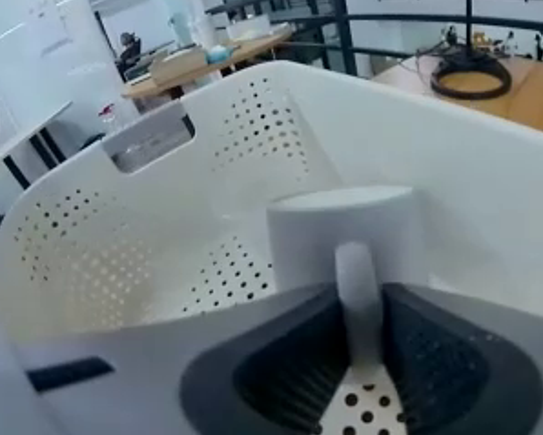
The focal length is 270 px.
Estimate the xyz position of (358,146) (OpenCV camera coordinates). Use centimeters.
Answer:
(5.6, -4.6, 17.0)

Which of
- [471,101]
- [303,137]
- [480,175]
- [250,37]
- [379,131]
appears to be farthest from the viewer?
[250,37]

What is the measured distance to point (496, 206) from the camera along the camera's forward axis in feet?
0.311

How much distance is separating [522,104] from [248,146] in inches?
15.12

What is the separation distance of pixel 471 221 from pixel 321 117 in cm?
12.8

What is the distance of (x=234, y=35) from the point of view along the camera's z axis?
1388 millimetres

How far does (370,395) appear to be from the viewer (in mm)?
155

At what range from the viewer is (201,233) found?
0.281m

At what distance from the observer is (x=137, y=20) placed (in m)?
3.348

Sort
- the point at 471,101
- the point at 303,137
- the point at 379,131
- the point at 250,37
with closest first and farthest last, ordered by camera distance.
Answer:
1. the point at 379,131
2. the point at 303,137
3. the point at 471,101
4. the point at 250,37

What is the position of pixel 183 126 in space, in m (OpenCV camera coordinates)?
(-0.076, -0.072, 0.227)

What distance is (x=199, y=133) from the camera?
0.233 m

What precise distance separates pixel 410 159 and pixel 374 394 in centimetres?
14.4

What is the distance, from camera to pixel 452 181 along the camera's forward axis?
0.365 feet

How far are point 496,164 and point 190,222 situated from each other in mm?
251

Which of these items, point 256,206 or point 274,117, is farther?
point 256,206

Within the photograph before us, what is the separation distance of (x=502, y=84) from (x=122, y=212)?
531mm

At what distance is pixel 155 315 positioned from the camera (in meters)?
0.263

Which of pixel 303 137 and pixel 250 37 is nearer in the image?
pixel 303 137

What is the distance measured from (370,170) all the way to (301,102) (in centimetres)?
8.4

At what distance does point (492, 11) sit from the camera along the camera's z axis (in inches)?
122.10

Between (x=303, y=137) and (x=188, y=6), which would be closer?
(x=303, y=137)

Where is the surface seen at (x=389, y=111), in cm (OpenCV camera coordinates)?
(5.9, -5.4, 12.5)
